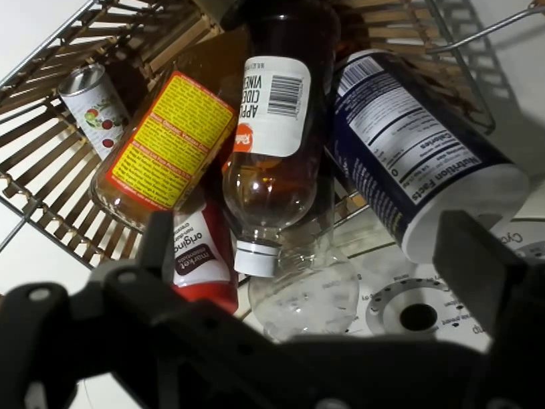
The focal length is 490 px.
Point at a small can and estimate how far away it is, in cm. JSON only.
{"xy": [86, 90], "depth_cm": 37.6}
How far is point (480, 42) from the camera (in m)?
0.432
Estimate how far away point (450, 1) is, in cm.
40.8
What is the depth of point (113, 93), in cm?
39.0
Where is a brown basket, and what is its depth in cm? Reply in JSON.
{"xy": [17, 146], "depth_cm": 42.4}
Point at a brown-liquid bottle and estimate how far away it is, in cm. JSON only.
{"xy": [294, 29], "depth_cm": 30.9}
